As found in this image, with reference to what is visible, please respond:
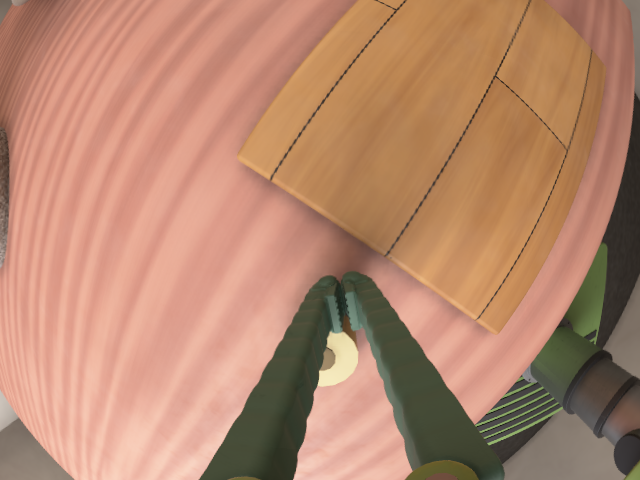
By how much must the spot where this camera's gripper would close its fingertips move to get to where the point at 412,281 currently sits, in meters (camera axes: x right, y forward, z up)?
(0.076, 0.036, 0.007)

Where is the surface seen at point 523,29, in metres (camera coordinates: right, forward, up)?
(0.262, 0.193, 0.271)

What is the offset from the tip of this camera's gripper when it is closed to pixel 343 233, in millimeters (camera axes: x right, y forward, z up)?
(3, 35, 56)

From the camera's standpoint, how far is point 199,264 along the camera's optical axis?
278 mm

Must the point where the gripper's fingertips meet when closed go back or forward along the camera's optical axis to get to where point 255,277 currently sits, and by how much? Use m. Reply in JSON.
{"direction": "forward", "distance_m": 0.047}

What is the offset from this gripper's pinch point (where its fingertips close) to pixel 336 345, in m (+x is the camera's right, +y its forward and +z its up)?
(-0.005, 0.002, -0.046)

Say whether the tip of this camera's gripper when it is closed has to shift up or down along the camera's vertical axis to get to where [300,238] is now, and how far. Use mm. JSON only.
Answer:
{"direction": "up", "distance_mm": 51}

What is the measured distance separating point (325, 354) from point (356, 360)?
30mm

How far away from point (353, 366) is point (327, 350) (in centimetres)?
3.1

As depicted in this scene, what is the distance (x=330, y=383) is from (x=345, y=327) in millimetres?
60

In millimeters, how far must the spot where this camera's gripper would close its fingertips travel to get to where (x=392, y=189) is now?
107

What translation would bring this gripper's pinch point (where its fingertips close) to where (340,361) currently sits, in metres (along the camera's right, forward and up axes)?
(-0.001, 0.004, -0.064)

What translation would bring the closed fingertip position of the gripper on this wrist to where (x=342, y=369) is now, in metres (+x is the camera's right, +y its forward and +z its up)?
(0.001, 0.005, -0.073)

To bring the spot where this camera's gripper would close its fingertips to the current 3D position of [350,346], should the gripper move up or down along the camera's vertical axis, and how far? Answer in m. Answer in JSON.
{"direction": "down", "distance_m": 0.047}

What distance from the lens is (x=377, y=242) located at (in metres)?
0.24

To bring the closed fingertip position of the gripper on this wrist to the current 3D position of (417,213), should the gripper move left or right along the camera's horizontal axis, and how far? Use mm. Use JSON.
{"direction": "right", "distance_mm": 71}

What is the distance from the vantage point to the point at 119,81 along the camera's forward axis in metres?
0.26

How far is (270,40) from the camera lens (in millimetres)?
240

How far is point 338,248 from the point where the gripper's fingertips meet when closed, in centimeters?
5.6

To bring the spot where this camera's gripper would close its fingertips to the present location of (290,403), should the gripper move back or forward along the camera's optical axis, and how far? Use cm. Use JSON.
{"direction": "back", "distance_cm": 14.1}
